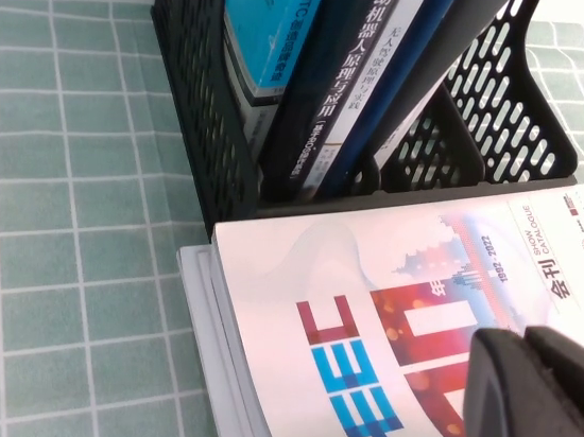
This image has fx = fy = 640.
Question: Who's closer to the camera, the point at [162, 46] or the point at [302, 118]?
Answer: The point at [302, 118].

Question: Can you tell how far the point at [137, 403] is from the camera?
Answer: Close to 39.7 centimetres.

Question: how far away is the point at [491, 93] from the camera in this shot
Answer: It's about 57.4 centimetres away.

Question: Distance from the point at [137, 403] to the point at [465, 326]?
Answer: Around 20.7 centimetres, point to point.

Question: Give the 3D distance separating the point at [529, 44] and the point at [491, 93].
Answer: About 23.6 centimetres.

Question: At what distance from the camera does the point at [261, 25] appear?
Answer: About 36.3 centimetres from the camera.

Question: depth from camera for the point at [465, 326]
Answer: Approximately 40.5 centimetres.

